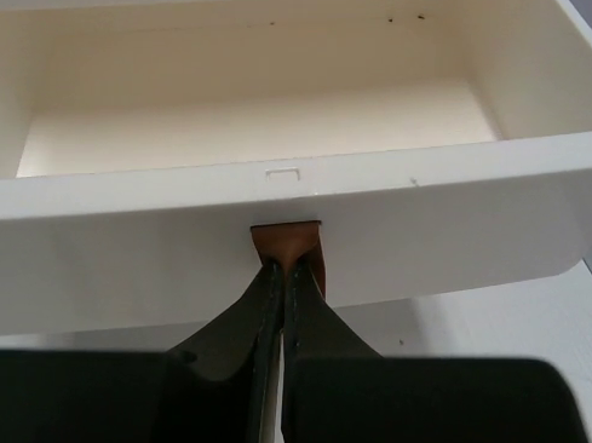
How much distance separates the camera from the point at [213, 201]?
13.1 cm.
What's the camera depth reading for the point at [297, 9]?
25.3 cm.
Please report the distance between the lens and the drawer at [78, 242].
14.0 cm.
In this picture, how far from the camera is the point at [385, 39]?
25.7 cm.
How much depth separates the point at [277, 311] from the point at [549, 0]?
8.2 cm.
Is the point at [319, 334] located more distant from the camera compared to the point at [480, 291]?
No.
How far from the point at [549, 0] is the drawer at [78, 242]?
19.8 cm.
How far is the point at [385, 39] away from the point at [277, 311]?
20.0 cm.
